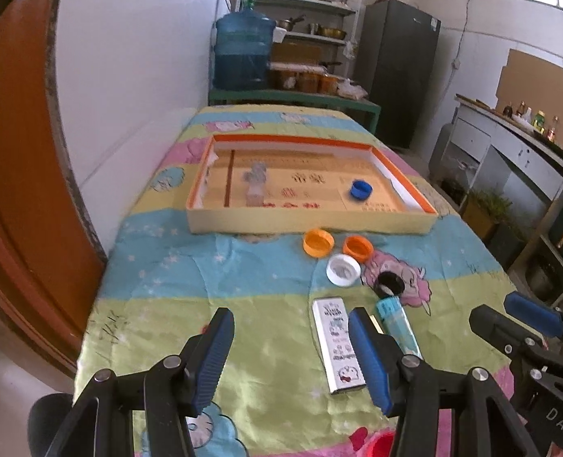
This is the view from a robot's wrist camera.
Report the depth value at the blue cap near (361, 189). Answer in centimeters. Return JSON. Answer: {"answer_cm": 34.2}
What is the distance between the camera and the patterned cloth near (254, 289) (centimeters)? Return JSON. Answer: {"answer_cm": 20.7}
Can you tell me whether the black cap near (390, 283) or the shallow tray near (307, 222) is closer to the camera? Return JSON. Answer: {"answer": "black cap"}
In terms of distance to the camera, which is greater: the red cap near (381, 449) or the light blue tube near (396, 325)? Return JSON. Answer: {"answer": "light blue tube"}
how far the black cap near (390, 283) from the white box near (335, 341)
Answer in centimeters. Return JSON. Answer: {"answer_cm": 8.4}
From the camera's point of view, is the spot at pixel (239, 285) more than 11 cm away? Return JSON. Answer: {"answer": true}
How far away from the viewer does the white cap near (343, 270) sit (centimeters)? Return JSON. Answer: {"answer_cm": 22.8}
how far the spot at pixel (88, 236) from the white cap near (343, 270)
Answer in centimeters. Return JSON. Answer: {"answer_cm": 25.3}
